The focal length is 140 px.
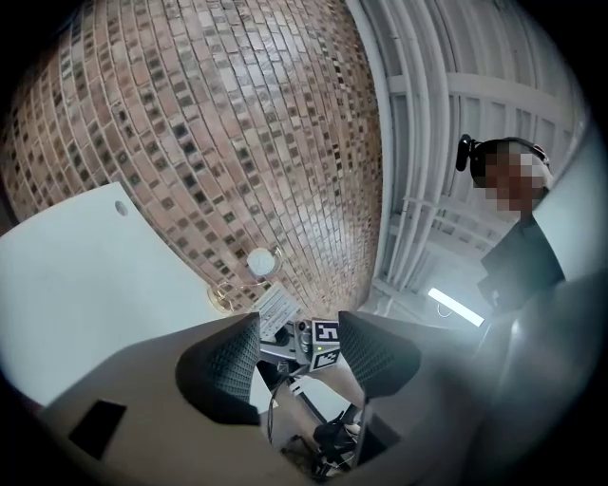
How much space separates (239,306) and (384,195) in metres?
1.651

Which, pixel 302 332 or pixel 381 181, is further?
pixel 381 181

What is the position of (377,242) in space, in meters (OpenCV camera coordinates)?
(1.024, 0.059, 1.767)

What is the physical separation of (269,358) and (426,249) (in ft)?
6.803

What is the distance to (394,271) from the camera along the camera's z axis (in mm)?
2028

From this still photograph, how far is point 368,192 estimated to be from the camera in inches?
45.64

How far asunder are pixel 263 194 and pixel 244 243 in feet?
0.870

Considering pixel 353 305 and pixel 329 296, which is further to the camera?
pixel 353 305

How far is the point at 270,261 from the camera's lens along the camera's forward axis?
67.0cm

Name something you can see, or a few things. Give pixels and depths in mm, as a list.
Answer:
- card stand (275, 308): 250 mm

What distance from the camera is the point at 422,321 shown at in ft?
5.968

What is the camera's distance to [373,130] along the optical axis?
898 millimetres

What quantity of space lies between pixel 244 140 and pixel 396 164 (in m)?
1.790

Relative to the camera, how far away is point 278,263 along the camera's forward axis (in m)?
0.894

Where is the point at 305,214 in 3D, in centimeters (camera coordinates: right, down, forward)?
(2.9, -14.1, 85.7)

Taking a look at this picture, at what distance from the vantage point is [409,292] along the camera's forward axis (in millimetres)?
2120

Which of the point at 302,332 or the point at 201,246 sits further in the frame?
the point at 201,246

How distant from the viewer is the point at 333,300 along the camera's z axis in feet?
5.615
